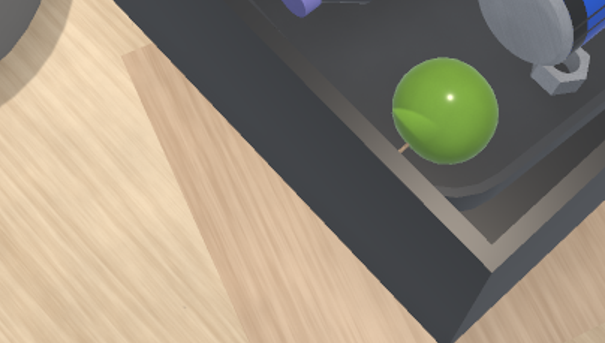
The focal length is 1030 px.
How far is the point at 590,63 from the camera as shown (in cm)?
68.0

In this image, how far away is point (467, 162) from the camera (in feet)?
2.138

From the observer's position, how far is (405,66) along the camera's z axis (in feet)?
2.211

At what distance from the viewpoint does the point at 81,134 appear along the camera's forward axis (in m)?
0.758

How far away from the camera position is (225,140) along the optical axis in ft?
2.467

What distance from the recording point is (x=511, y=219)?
722 mm
